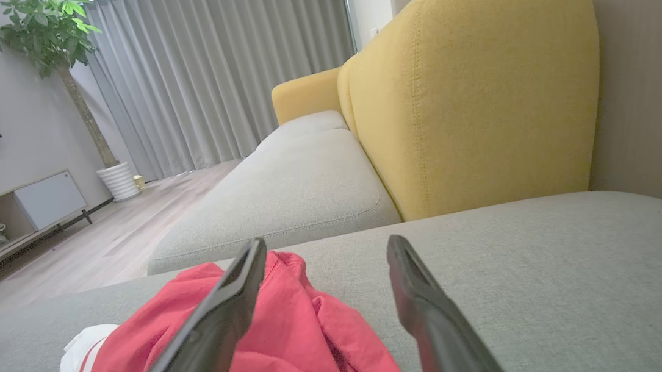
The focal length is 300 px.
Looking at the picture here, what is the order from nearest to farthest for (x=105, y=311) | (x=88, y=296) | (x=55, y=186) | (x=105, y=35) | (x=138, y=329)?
(x=138, y=329), (x=105, y=311), (x=88, y=296), (x=55, y=186), (x=105, y=35)

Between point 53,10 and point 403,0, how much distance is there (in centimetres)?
313.5

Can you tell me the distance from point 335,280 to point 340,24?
3643mm

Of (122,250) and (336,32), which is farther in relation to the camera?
(336,32)

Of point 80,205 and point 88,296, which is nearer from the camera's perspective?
point 88,296

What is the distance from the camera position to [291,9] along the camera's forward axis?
340.4cm

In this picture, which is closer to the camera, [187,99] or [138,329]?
[138,329]

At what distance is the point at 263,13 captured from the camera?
3.406m

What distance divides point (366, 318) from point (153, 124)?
4175 millimetres

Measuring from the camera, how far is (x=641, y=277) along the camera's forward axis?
0.227 metres

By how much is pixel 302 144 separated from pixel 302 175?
0.466m

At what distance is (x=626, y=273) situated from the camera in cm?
23.4

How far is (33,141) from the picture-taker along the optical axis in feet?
8.260

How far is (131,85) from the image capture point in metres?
3.556

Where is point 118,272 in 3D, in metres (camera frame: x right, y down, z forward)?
(-1.048, 0.421, 1.394)

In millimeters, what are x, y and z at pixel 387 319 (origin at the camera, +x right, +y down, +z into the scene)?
(47, 110, 238)

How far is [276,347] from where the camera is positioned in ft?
0.614

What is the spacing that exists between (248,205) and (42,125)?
10.404 ft

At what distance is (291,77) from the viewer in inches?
141.37

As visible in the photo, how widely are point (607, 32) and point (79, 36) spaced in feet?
12.204

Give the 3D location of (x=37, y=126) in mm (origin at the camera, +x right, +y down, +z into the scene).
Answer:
(-2616, -540, 2598)

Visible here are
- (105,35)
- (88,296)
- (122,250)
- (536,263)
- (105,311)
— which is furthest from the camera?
(105,35)

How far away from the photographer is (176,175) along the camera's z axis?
381.2 centimetres
